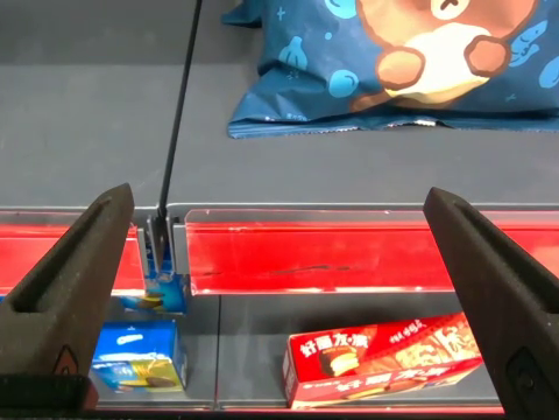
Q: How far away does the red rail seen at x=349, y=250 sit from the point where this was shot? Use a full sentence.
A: In camera coordinates, the red rail seen at x=349, y=250 has a depth of 7.7 in.
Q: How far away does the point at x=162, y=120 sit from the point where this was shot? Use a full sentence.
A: In camera coordinates, the point at x=162, y=120 has a depth of 9.1 in.
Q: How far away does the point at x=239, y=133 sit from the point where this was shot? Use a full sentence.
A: In camera coordinates, the point at x=239, y=133 has a depth of 8.8 in.
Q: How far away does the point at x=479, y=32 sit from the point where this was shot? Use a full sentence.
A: In camera coordinates, the point at x=479, y=32 has a depth of 7.5 in.
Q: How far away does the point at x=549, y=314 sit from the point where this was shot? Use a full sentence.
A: In camera coordinates, the point at x=549, y=314 has a depth of 3.1 in.
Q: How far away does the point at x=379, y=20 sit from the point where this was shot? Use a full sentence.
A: In camera coordinates, the point at x=379, y=20 has a depth of 7.5 in.
